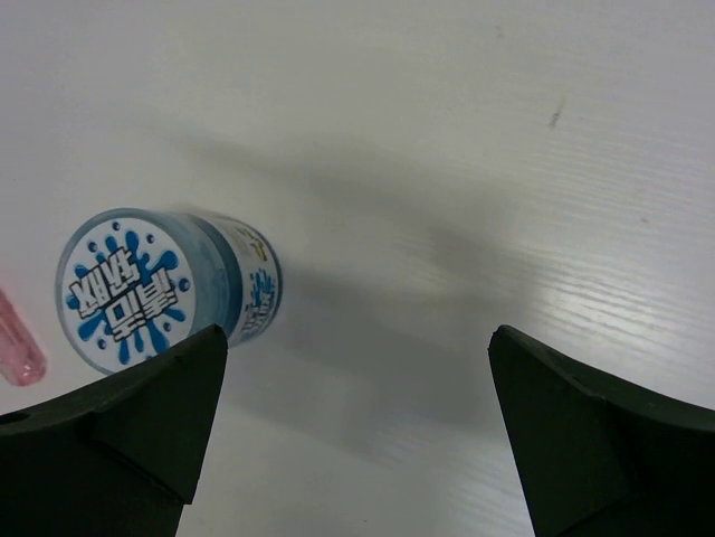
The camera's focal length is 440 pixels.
If the gripper were to line up with the light pink capsule @ (24, 364), would it shift left or right?
left
how far do the fingers have to go forward to get to the light pink capsule @ (24, 364)
I need it in inches.
1.8 inches
